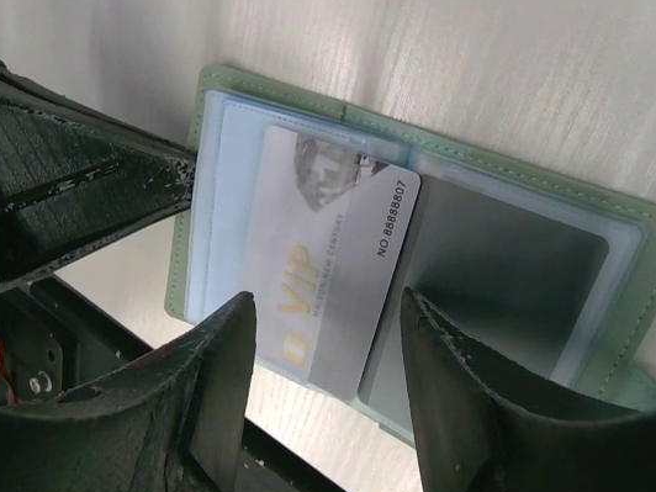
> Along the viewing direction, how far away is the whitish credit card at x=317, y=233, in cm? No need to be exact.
Maybe 16 centimeters.
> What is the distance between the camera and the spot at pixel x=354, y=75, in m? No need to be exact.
Close to 0.15 meters.
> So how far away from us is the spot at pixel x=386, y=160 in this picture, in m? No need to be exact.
Maybe 0.15 meters.
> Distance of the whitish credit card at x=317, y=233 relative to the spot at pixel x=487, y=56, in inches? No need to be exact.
It's about 3 inches.
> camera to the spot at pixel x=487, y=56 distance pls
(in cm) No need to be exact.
It's roughly 13 centimeters from the lens.
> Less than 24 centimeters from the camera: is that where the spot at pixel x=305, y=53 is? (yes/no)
Yes
